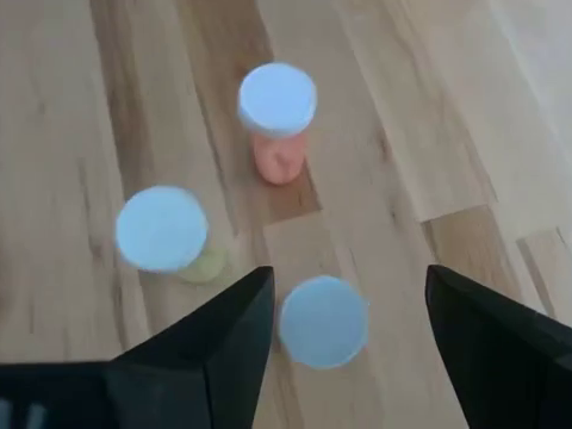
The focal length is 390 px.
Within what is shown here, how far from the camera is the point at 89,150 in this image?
0.625 ft

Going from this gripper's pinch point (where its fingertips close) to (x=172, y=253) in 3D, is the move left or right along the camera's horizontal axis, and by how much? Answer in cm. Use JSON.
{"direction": "left", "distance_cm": 5.4}

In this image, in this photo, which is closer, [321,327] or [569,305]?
[321,327]

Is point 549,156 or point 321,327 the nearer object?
point 321,327

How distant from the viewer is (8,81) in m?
0.201

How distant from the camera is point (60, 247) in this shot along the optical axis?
0.584ft

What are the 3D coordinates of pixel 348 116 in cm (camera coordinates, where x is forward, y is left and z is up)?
(19.5, -3.2, 5.0)

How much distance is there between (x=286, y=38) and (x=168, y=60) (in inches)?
2.47

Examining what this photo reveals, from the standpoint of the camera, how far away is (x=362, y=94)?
0.198m

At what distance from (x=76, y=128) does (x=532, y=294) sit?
231 millimetres

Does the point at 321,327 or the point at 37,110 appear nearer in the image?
the point at 321,327

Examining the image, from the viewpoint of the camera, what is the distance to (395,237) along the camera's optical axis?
17.8 cm

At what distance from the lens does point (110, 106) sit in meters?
0.197

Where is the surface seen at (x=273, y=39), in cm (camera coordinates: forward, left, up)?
(20.7, 0.6, 9.4)

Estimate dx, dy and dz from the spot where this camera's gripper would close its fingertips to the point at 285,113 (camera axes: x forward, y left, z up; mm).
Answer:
(21, 21, 52)

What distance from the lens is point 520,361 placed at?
61 mm

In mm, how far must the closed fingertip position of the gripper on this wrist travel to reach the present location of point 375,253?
71

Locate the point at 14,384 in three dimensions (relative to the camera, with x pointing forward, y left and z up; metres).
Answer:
(0.037, 0.024, -0.015)

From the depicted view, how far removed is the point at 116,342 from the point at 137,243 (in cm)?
7.3

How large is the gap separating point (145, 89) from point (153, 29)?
0.037 meters

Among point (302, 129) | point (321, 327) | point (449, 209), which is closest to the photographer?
point (321, 327)

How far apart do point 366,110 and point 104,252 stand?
142 mm

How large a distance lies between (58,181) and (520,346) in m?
0.194

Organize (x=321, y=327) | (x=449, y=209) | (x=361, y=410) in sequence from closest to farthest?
(x=321, y=327) → (x=361, y=410) → (x=449, y=209)

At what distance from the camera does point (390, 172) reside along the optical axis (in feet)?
0.612

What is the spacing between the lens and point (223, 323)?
0.236 ft

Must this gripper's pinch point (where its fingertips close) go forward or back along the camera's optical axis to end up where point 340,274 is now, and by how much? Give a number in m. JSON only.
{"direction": "forward", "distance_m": 0.066}
